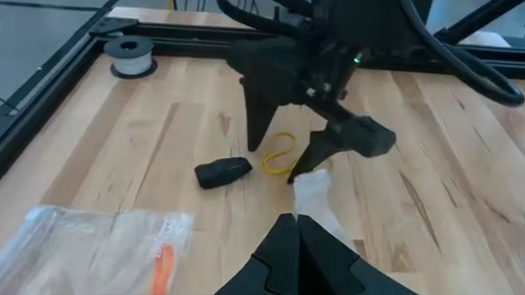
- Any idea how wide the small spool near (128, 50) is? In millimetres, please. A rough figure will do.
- 54 mm.
